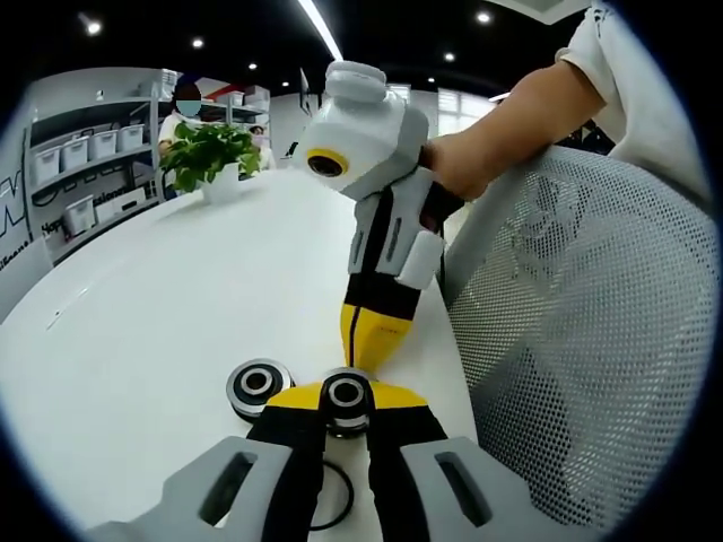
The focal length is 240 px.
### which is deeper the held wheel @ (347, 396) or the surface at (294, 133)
the surface at (294, 133)

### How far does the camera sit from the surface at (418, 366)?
around 15.9 cm

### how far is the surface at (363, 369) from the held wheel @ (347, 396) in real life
around 2.1 cm

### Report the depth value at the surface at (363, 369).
around 14.0 cm

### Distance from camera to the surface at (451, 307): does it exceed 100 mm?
yes

